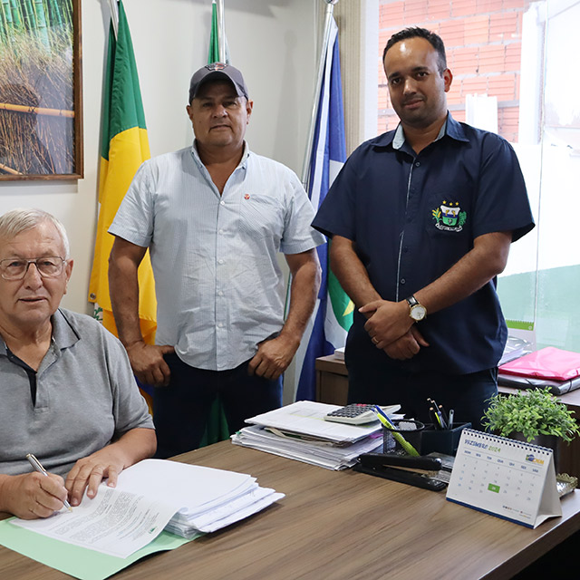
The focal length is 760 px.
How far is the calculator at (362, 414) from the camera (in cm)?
174.7
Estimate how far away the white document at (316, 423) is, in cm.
174.8
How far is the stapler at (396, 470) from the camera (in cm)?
155.9
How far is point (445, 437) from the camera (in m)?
1.606
